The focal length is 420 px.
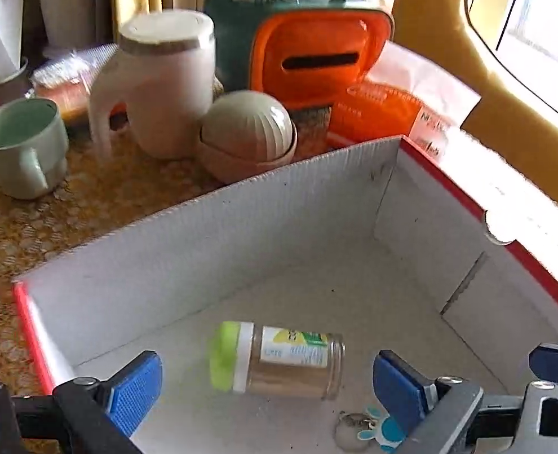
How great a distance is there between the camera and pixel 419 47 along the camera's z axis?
2.779 feet

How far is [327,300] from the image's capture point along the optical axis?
1.053 ft

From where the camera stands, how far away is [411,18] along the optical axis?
0.83m

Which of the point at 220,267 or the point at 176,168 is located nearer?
the point at 220,267

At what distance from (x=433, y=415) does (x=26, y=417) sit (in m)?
0.09

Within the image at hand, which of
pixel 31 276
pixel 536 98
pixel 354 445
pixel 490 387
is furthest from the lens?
pixel 536 98

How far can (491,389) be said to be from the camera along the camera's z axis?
10.86 inches

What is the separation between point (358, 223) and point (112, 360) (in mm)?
217

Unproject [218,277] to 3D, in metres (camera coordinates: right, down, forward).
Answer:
(-0.041, 0.035, 0.287)

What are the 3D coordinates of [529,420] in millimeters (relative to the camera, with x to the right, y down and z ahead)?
(53, 39, 70)

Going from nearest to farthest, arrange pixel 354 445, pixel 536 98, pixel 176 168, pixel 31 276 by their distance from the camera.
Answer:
pixel 31 276, pixel 354 445, pixel 176 168, pixel 536 98

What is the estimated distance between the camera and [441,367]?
0.29 m

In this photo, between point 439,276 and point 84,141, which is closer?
point 439,276

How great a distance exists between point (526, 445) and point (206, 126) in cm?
35.1

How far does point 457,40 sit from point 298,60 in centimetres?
55.8

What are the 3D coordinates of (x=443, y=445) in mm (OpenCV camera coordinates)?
(31, 40, 67)

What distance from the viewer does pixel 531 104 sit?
0.75 meters

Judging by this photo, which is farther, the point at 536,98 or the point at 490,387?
the point at 536,98

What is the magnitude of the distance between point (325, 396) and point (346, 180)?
0.15 m

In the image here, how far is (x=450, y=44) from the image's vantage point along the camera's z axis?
0.80 meters

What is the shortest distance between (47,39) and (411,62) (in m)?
1.78

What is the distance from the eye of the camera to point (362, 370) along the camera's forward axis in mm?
284

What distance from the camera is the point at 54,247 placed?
331 mm
